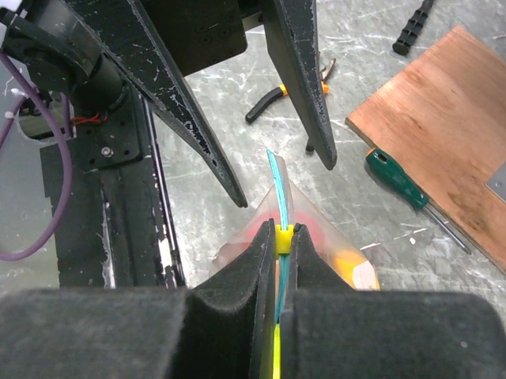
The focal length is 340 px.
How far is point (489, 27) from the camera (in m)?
0.49
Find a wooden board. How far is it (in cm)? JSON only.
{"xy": [455, 112], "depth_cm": 42.9}
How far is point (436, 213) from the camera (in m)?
0.40
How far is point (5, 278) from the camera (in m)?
0.36
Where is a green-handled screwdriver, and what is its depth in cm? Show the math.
Location: (385, 167)
Endpoints: (369, 151), (470, 253)
Apparent size = √((470 − 369)² + (253 − 151)²) = 144 px
Actual size ≈ 16.1 cm
Distance = focal length × actual size ÷ apparent size = 340 × 16.1 ÷ 144 = 38.0 cm
